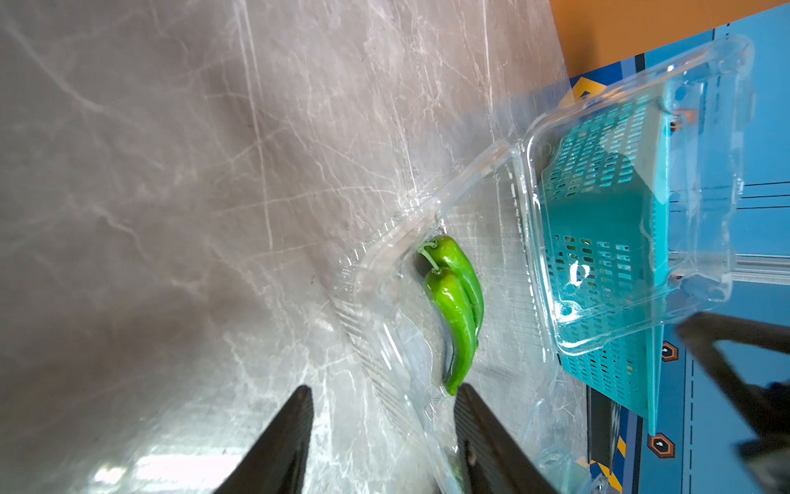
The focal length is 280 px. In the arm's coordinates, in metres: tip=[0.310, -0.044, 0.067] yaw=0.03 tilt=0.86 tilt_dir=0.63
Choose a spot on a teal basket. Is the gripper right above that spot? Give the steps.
Teal basket: at (605, 192)
Spot straight below the gripper: (309, 352)
Offset right in the picture: about 0.234 m
Offset up in the picture: about 0.085 m
Picture right, in the arm's axes = (cos(yaw), sin(yaw)) = (cos(0.03), sin(0.03)) = (1.000, 0.030)
Picture up, in the arm's axes = (-sin(yaw), cos(yaw)) = (-0.030, 1.000)
Move = offset right * picture right + offset up * picture up = 0.234 * (1.000, 0.030) + 0.085 * (-0.030, 1.000) = (0.231, 0.092) m
New position = tip + move = (0.310, -0.044) + (0.231, 0.092) = (0.541, 0.048) m
Distance to move = sqrt(0.231^2 + 0.092^2) = 0.249 m
Lined up (within 0.02 m)? 0.249 >= 0.02, so no
